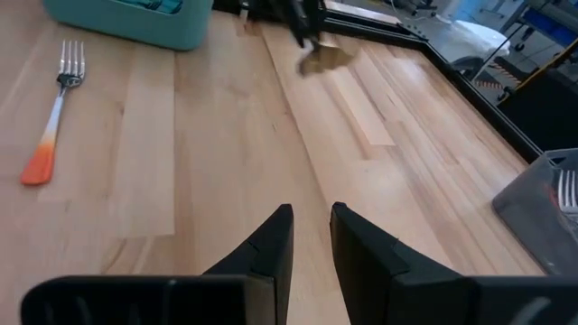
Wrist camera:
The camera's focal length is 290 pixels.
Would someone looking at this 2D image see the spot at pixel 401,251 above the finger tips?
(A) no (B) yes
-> A
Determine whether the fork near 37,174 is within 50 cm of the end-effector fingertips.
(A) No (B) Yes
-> B
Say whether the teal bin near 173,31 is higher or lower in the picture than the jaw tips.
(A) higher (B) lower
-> A
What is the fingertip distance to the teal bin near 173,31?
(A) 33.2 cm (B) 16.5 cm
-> A
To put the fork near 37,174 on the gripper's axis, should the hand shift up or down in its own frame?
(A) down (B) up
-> A
